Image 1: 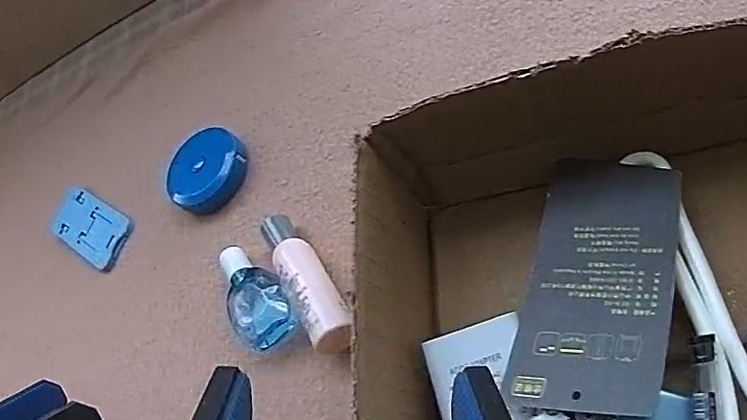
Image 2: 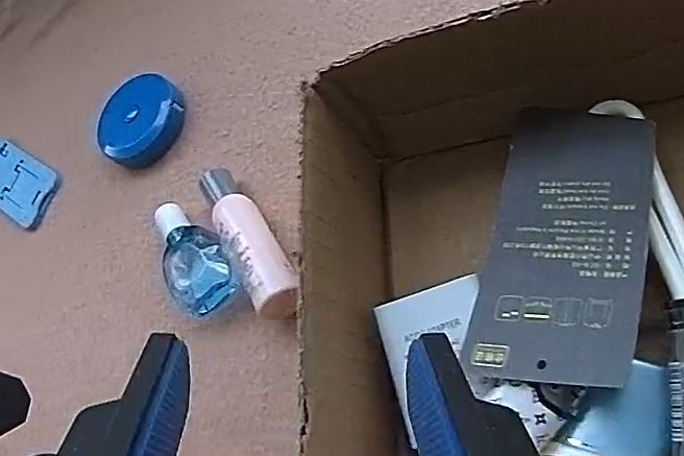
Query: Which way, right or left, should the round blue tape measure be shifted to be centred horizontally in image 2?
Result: right
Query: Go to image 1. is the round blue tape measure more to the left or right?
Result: left
